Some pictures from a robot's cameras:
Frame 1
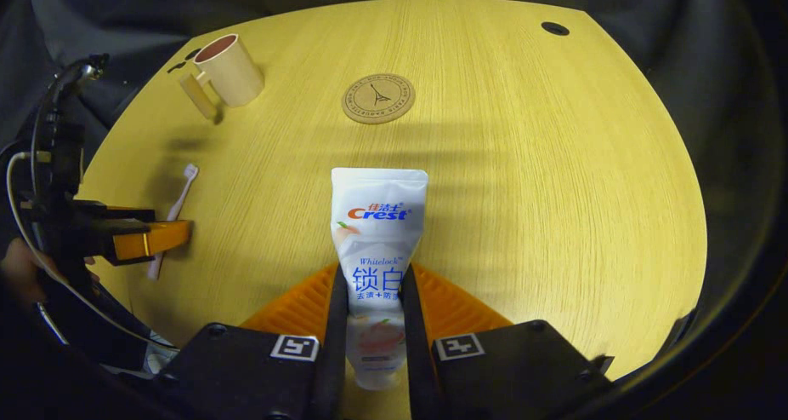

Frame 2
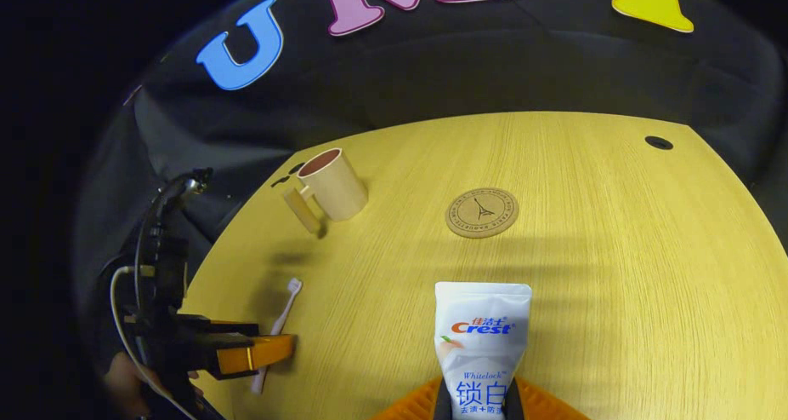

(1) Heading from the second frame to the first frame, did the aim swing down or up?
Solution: Down.
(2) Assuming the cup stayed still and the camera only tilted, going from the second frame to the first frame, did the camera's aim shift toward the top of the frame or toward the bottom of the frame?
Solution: Toward the bottom of the frame.
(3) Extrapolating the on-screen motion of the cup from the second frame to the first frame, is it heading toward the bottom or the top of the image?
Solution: The top.
